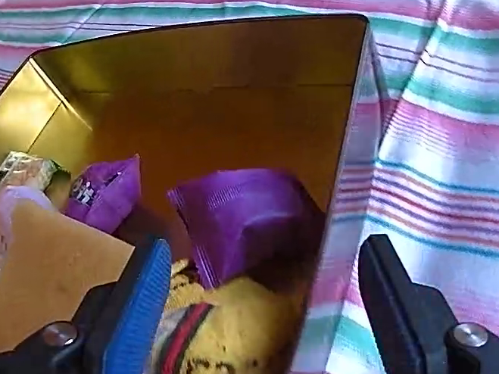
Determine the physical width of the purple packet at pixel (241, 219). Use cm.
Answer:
The purple packet at pixel (241, 219): about 5.5 centimeters.
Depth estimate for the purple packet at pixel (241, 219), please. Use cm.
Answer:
I'd estimate 18.6 centimeters.
